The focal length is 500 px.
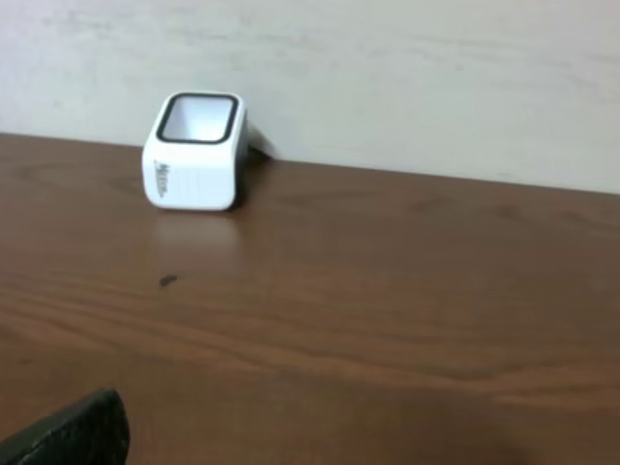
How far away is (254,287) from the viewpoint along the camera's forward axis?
407 mm

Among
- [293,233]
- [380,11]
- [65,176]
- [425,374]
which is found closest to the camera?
[425,374]

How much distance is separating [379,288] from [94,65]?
456 mm

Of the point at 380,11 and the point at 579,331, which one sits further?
the point at 380,11

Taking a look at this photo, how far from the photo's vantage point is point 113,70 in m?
0.629

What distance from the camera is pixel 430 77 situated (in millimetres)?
544

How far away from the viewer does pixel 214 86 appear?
1.998 feet

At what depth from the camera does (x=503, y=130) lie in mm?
553

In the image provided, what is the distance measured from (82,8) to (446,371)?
1.846ft

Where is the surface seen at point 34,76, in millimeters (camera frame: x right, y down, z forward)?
(-334, -191, 658)

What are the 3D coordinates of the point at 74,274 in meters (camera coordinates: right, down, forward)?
(-0.187, 0.034, 0.424)

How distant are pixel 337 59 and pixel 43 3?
0.342 m

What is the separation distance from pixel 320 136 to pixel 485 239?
0.241 metres

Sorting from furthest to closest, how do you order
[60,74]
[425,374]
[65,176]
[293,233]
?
[60,74], [65,176], [293,233], [425,374]

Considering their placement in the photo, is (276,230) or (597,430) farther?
(276,230)

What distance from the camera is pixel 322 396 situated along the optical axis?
30.8 cm

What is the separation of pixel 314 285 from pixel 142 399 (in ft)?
0.506

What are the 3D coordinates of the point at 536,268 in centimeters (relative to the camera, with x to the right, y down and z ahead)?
(20.3, 3.2, 42.6)

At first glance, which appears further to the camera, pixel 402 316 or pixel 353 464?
pixel 402 316

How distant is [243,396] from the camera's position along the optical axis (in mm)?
310

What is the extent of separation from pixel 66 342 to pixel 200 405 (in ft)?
0.373

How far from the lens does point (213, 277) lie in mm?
418

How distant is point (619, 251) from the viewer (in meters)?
0.451
